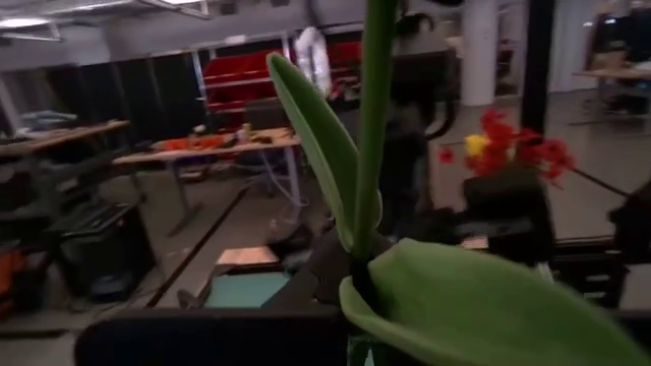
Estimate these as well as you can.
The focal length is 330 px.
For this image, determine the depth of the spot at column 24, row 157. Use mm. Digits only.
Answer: 3073
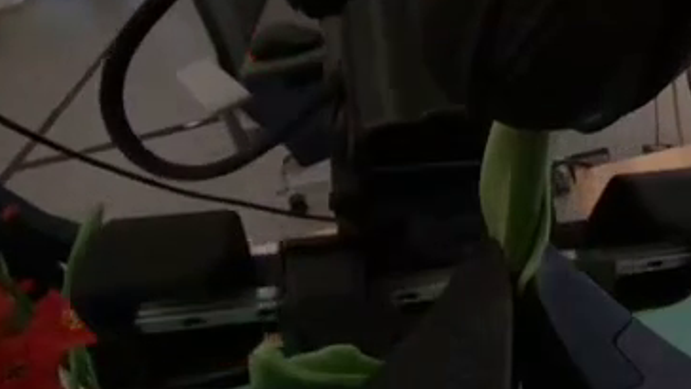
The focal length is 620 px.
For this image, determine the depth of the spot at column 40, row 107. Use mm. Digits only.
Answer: 3576
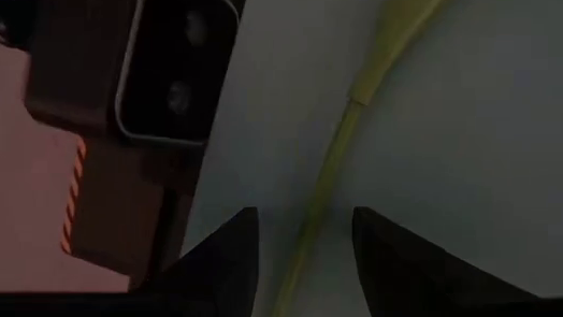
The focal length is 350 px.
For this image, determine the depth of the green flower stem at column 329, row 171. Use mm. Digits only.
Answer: 106
